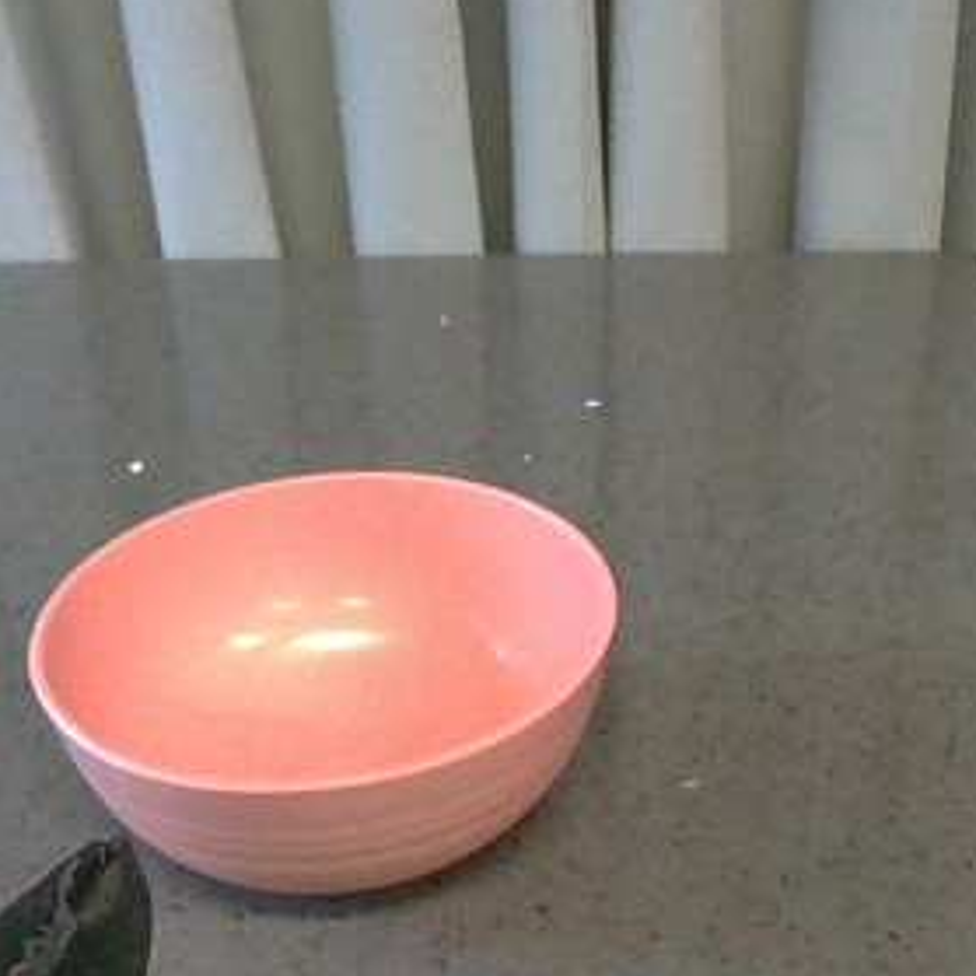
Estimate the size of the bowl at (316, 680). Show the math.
True span ≈ 12.2 cm
Opposite edges: (33, 683), (599, 683)
Apparent span = 599 − 33 = 566 px
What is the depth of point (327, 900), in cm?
32.4
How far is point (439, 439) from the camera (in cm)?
53.4
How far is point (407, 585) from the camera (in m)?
0.393
